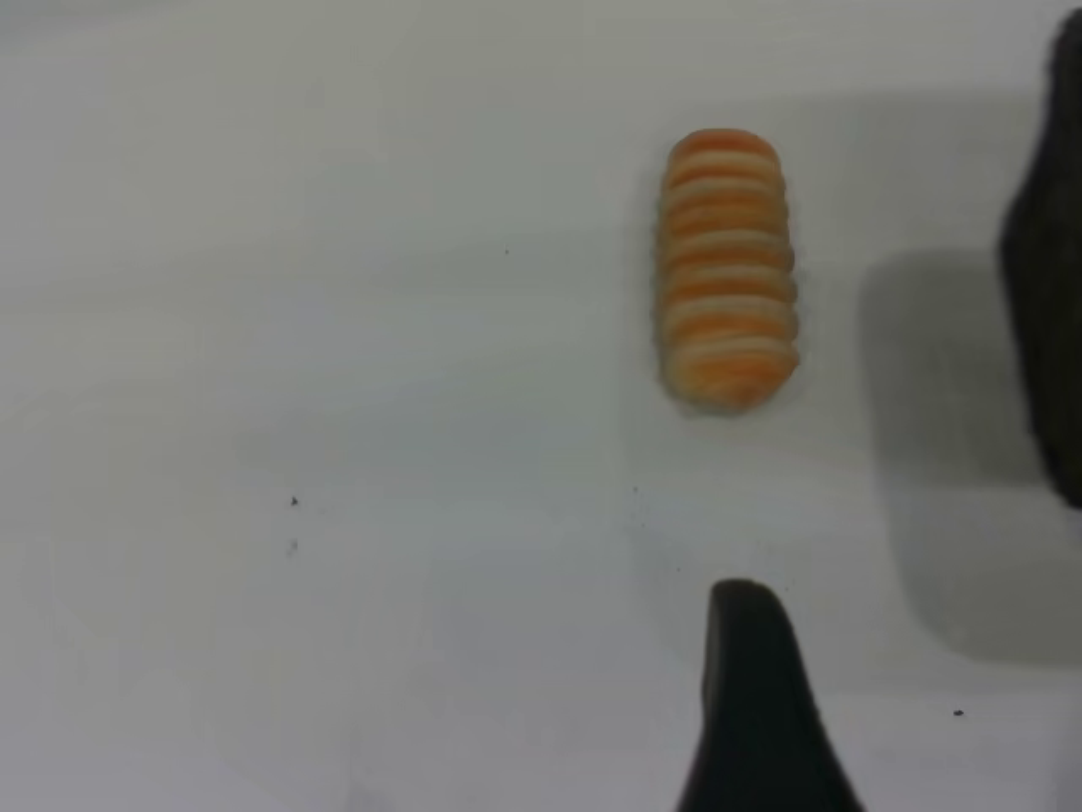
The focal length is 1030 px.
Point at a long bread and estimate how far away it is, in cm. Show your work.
Pixel: (729, 271)
Edges: (726, 129), (726, 413)
Apparent size = 413 - 129 = 284 px
Physical size ≈ 14.5 cm
Depth = focal length × physical size / apparent size = 1030 × 14.5 / 284 = 52.6 cm
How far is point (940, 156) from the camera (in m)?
0.556
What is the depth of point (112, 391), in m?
0.489
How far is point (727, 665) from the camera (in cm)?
10.3
